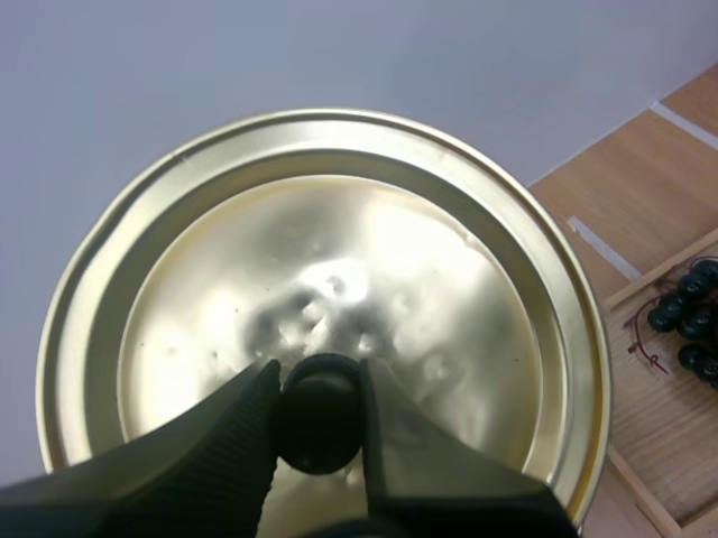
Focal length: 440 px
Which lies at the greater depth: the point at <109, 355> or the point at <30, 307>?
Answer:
For the point at <109, 355> versus the point at <30, 307>, the deeper object is the point at <30, 307>.
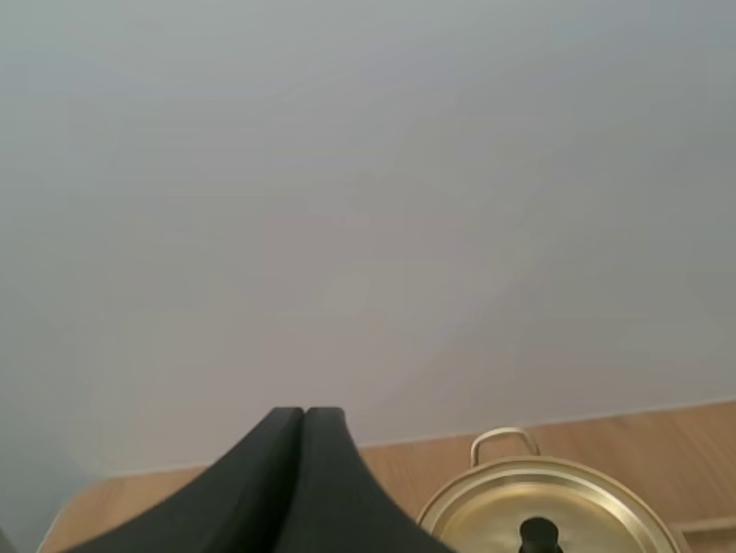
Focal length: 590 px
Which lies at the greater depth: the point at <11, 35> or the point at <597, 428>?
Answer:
For the point at <11, 35> versus the point at <597, 428>, the deeper object is the point at <597, 428>.
